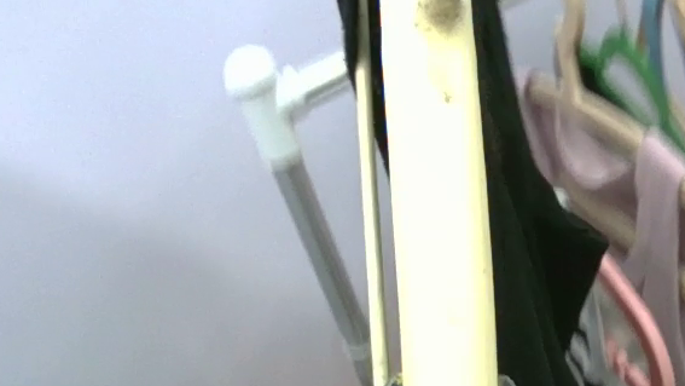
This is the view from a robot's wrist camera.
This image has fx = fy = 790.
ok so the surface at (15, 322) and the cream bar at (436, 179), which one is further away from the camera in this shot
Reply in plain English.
Ranking the surface at (15, 322) and the cream bar at (436, 179) by depth, the farther comes out as the surface at (15, 322).
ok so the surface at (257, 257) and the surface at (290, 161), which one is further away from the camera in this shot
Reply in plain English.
Ranking the surface at (257, 257) and the surface at (290, 161) by depth, the farther comes out as the surface at (257, 257).
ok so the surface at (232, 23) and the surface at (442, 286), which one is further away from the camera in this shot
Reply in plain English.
Ranking the surface at (232, 23) and the surface at (442, 286) by depth, the farther comes out as the surface at (232, 23).
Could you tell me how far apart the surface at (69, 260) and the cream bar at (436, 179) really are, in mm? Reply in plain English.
The estimated distance from the cream bar at (436, 179) to the surface at (69, 260) is 739mm.
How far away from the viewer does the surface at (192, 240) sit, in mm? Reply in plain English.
The scene depth at the surface at (192, 240) is 830mm.
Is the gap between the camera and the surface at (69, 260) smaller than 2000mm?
yes
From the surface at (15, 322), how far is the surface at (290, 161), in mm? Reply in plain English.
The 3D distance between the surface at (15, 322) and the surface at (290, 161) comes to 431mm.
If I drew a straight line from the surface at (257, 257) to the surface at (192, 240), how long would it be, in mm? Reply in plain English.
The segment joining the surface at (257, 257) and the surface at (192, 240) has a length of 73mm.
